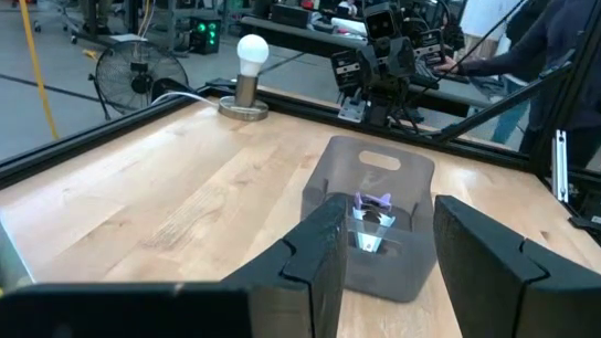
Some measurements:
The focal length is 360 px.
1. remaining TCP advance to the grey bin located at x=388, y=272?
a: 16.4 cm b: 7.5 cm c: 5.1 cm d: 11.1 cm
a
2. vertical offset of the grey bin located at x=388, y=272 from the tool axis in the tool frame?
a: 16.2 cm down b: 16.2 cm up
a
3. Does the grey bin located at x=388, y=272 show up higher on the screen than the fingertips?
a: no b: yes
a
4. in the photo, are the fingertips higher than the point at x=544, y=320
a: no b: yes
b
